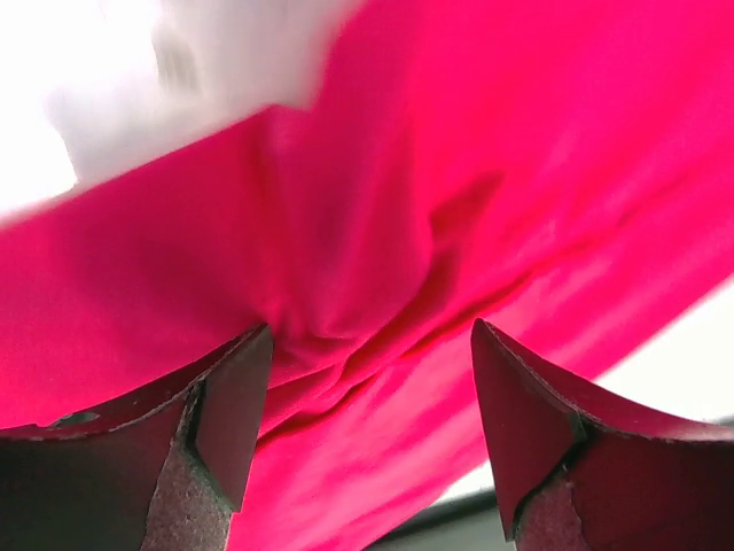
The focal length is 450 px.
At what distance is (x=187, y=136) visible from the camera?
0.114m

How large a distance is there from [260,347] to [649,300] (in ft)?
0.612

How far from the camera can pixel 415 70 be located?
121 millimetres

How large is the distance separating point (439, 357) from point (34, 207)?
0.470 feet

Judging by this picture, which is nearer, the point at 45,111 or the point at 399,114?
the point at 45,111

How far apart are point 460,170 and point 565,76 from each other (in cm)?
4.4

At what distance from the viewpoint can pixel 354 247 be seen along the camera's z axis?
0.139 meters

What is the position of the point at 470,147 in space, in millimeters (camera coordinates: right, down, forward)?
(31, -41, 142)

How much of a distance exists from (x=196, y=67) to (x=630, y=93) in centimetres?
14.0

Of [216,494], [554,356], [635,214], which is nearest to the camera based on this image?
[216,494]

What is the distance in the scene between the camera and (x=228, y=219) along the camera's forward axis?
128 millimetres

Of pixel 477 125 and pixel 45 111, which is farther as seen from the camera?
pixel 477 125

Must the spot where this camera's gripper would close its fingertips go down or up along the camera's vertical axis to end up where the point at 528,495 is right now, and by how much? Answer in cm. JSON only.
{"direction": "down", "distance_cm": 2.7}

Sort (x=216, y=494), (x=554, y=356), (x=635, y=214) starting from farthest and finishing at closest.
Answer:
1. (x=554, y=356)
2. (x=635, y=214)
3. (x=216, y=494)

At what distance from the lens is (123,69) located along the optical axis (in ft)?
0.333

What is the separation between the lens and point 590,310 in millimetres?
206

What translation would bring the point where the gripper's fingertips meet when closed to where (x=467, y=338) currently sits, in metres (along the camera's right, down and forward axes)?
(0.040, 0.006, 0.035)

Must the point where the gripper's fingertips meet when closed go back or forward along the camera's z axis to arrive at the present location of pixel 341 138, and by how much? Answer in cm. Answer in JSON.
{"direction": "back", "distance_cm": 2.5}

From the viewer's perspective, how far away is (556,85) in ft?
0.462

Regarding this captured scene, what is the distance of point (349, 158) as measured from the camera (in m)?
0.127

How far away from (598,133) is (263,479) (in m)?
0.187

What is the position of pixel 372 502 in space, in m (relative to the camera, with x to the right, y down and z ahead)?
(-0.001, 0.119, 0.237)

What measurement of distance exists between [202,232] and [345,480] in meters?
0.145

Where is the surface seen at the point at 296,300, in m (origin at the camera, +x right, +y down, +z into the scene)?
(-0.025, 0.007, 0.144)

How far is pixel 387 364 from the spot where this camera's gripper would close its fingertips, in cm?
3.0

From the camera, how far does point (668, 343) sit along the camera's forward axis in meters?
0.273

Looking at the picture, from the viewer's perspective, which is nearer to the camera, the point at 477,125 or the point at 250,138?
the point at 250,138
